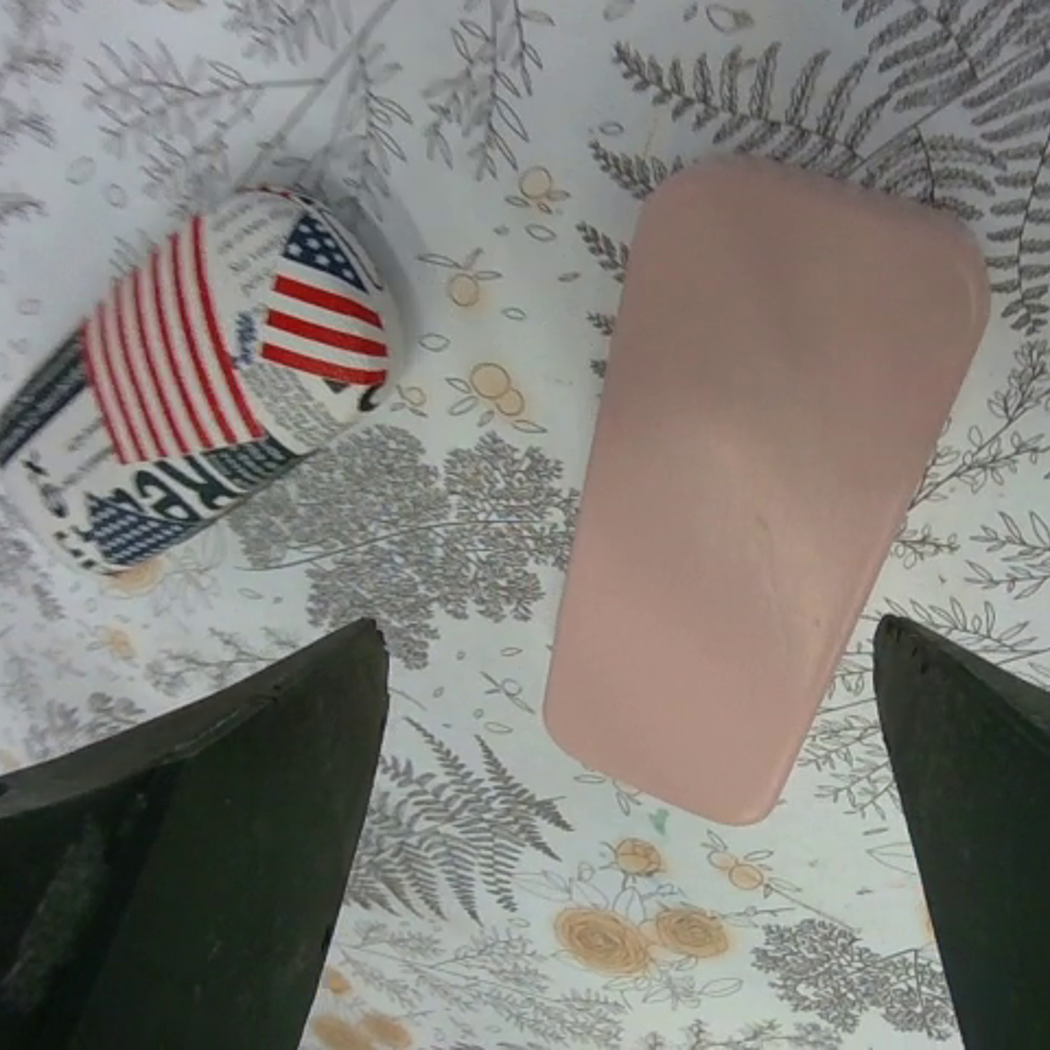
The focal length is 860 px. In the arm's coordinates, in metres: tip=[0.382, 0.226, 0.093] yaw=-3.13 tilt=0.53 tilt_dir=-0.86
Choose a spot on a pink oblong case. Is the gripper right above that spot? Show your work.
Pink oblong case: pixel (806, 311)
Going straight down, the gripper lands at: (707, 523)
Offset right in the picture ~ 0.019 m
Offset up in the picture ~ 0.048 m
Picture right, in the arm's axes = (cos(yaw), sin(yaw)) = (cos(-3.13), sin(-3.13)) = (-1.000, -0.012)
Picture up, in the arm's axes = (-sin(yaw), cos(yaw)) = (0.012, -1.000)
Move = offset right * picture right + offset up * picture up = 0.019 * (-1.000, -0.012) + 0.048 * (0.012, -1.000) = (-0.018, -0.048) m
Target = tip + move = (0.382, 0.226) + (-0.018, -0.048) = (0.364, 0.178) m
Distance to move = sqrt((-0.018)**2 + (-0.048)**2) = 0.051 m
Lined up (within 0.02 m)? 0.051 >= 0.02, so no
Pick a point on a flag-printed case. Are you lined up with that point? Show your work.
Flag-printed case: pixel (250, 340)
Going straight down, the gripper lands at: (707, 523)
Offset right in the picture ~ -0.108 m
Offset up in the picture ~ 0.036 m
Picture right, in the arm's axes = (cos(yaw), sin(yaw)) = (cos(-3.13), sin(-3.13)) = (-1.000, -0.012)
Picture up, in the arm's axes = (-sin(yaw), cos(yaw)) = (0.012, -1.000)
Move = offset right * picture right + offset up * picture up = -0.108 * (-1.000, -0.012) + 0.036 * (0.012, -1.000) = (0.108, -0.035) m
Target = tip + move = (0.382, 0.226) + (0.108, -0.035) = (0.490, 0.191) m
Distance to move = sqrt(0.108**2 + (-0.035)**2) = 0.114 m
Lined up (within 0.02 m)? 0.114 >= 0.02, so no
